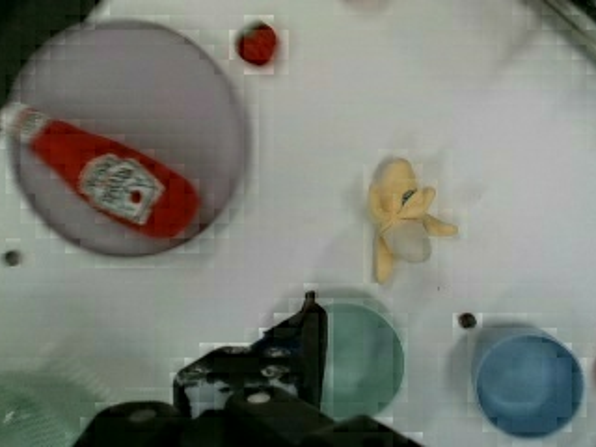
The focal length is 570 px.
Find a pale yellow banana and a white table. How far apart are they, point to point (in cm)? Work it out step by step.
Pale yellow banana: pixel (399, 216), depth ≈ 60.6 cm
White table: pixel (524, 187), depth ≈ 62.5 cm
Difference across the image ≈ 14.0 cm
Depth difference = 62.5 − 60.6 = 1.9 cm
Straight-line distance = √(difference across the image² + depth difference²) = √(14.0² + 1.9²) = 14.1 cm
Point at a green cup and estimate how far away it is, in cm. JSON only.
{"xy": [360, 358], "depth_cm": 59.4}
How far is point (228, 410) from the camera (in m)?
0.103
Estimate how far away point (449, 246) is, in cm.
62.1
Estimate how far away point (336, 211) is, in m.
0.606
